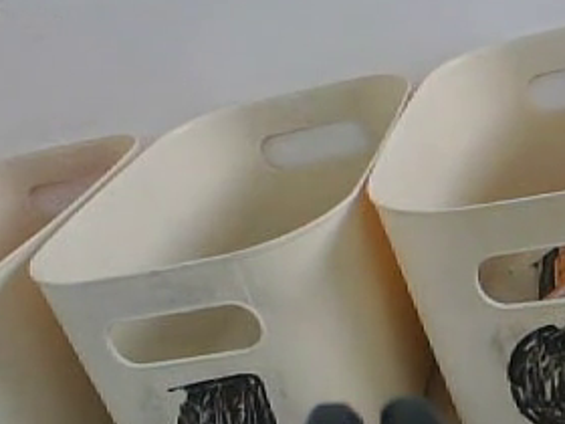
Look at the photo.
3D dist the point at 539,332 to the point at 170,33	14.0in
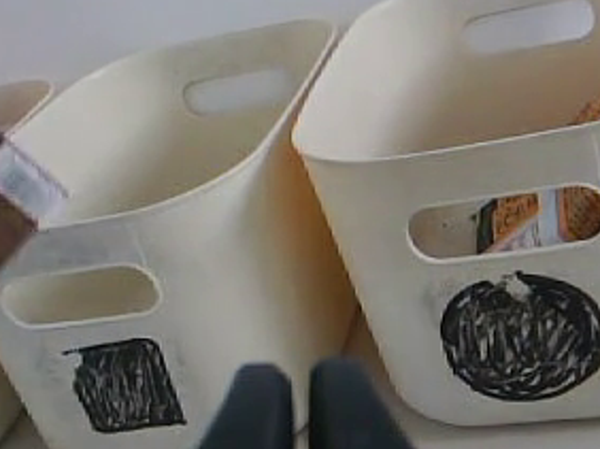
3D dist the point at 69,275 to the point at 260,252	3.8in
